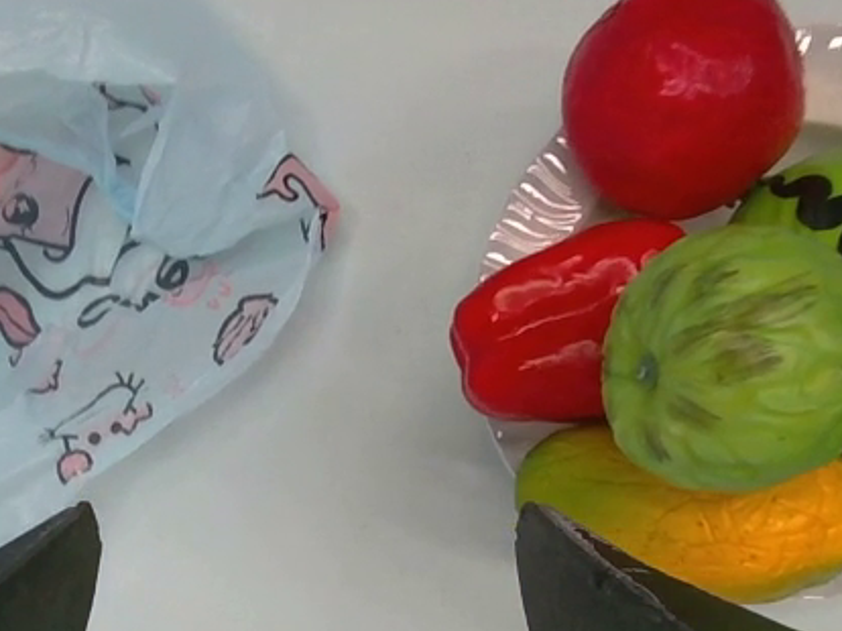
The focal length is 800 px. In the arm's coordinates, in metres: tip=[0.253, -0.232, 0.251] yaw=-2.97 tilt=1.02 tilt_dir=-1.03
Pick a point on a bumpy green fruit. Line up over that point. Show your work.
Bumpy green fruit: at (743, 375)
Going straight down, the gripper lands at: (528, 493)
Error right in the image ≈ 0.072 m
Error up in the image ≈ 0.032 m
Image right, in the arm's axes = (cos(yaw), sin(yaw)) = (cos(-2.97), sin(-2.97)) = (-0.985, -0.171)
Image up, in the arm's axes = (-sin(yaw), cos(yaw)) = (0.171, -0.985)
Move = error right × image right + error up × image up = 0.072 × (-0.985, -0.171) + 0.032 × (0.171, -0.985) = (-0.065, -0.044) m
Goal = tip + move = (0.253, -0.232) + (-0.065, -0.044) = (0.188, -0.276) m
Length of the move = √((-0.065)² + (-0.044)²) = 0.078 m
Lined up before moving (within 0.02 m)? 0.078 ≥ 0.02, so no
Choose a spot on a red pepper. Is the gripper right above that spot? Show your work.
Red pepper: at (531, 328)
Going straight down, the gripper lands at: (528, 493)
Error right in the image ≈ 0.006 m
Error up in the image ≈ 0.057 m
Image right, in the arm's axes = (cos(yaw), sin(yaw)) = (cos(-2.97), sin(-2.97)) = (-0.985, -0.171)
Image up, in the arm's axes = (-sin(yaw), cos(yaw)) = (0.171, -0.985)
Move = error right × image right + error up × image up = 0.006 × (-0.985, -0.171) + 0.057 × (0.171, -0.985) = (0.004, -0.057) m
Goal = tip + move = (0.253, -0.232) + (0.004, -0.057) = (0.257, -0.289) m
Length of the move = √(0.004² + (-0.057)²) = 0.057 m
Lined up (within 0.02 m)? 0.057 ≥ 0.02, so no
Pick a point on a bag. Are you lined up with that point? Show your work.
Bag: at (59, 222)
Going straight down, the gripper lands at: (528, 493)
Error right in the image ≈ -0.305 m
Error up in the image ≈ 0.161 m
Image right, in the arm's axes = (cos(yaw), sin(yaw)) = (cos(-2.97), sin(-2.97)) = (-0.985, -0.171)
Image up, in the arm's axes = (-sin(yaw), cos(yaw)) = (0.171, -0.985)
Move = error right × image right + error up × image up = -0.305 × (-0.985, -0.171) + 0.161 × (0.171, -0.985) = (0.328, -0.106) m
Goal = tip + move = (0.253, -0.232) + (0.328, -0.106) = (0.581, -0.338) m
Length of the move = √(0.328² + (-0.106)²) = 0.345 m
Lined up (within 0.02 m)? 0.345 ≥ 0.02, so no
